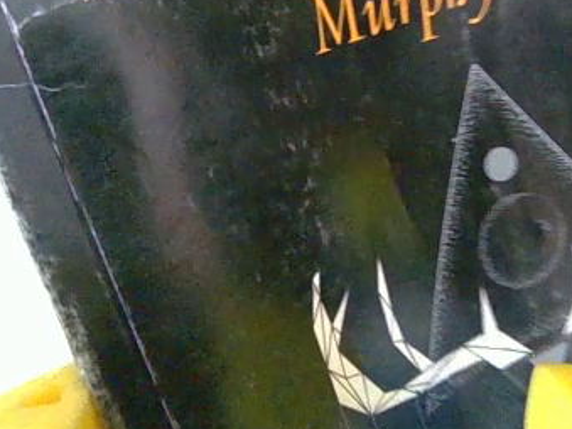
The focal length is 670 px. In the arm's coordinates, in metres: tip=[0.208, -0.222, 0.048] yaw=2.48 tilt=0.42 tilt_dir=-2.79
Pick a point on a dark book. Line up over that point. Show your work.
Dark book: at (388, 71)
Spot straight below the gripper: (341, 388)
Gap right in the picture ~ 0.009 m
Gap up in the picture ~ 0.045 m
Picture right, in the arm's axes = (cos(yaw), sin(yaw)) = (cos(2.48), sin(2.48)) = (-0.789, 0.614)
Picture up, in the arm's axes = (-sin(yaw), cos(yaw)) = (-0.614, -0.789)
Move = gap right * picture right + gap up * picture up = 0.009 * (-0.789, 0.614) + 0.045 * (-0.614, -0.789) = (-0.035, -0.030) m
New position = tip + move = (0.208, -0.222) + (-0.035, -0.030) = (0.173, -0.252) m
Length of the move = sqrt((-0.035)**2 + (-0.030)**2) = 0.046 m
Lined up before moving (within 0.02 m)? 0.046 >= 0.02, so no
